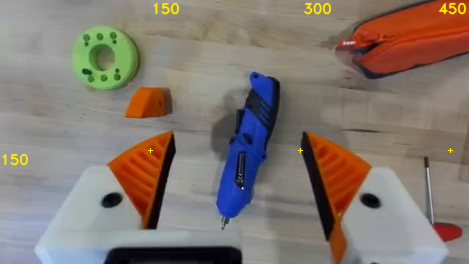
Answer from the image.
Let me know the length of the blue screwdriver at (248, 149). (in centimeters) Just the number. 19.8
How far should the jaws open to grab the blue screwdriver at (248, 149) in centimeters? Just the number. 5.2
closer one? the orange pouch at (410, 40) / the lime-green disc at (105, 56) orange pouch
